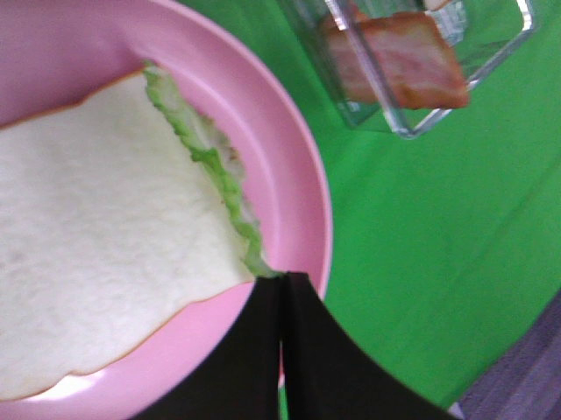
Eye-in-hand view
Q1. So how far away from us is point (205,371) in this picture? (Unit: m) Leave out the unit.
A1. 0.073

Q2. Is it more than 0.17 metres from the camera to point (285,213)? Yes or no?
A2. Yes.

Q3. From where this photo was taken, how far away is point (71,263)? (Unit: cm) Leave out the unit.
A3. 16.3

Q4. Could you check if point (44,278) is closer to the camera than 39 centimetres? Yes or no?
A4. Yes.

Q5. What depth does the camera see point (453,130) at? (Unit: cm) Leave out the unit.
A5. 30.6

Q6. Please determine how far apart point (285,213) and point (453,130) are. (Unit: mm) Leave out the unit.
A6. 154

